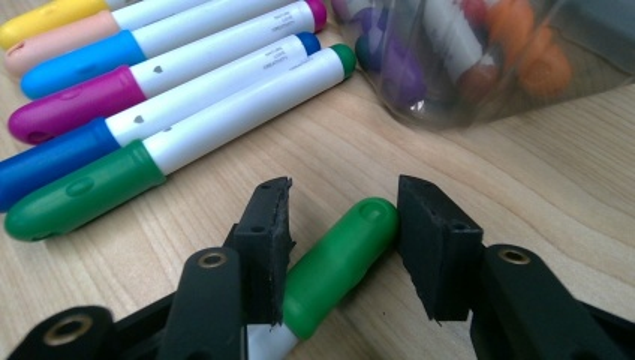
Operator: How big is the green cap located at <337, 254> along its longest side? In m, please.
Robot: about 0.039 m
